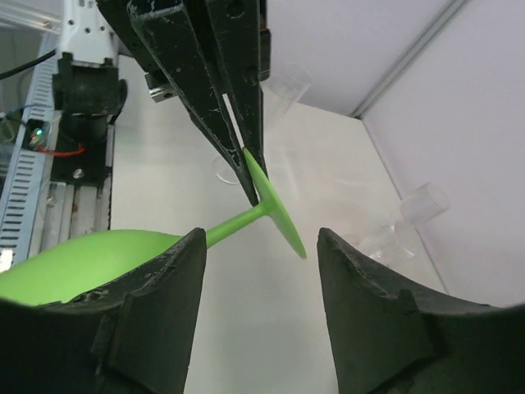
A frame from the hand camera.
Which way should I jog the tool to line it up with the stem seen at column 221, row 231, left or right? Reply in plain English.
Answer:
Measured against the claw, the stem seen at column 221, row 231 lies left.
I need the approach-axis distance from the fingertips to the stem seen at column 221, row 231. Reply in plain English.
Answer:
In the gripper's forward direction, the gap from the tips to the stem seen at column 221, row 231 measures 2 cm.
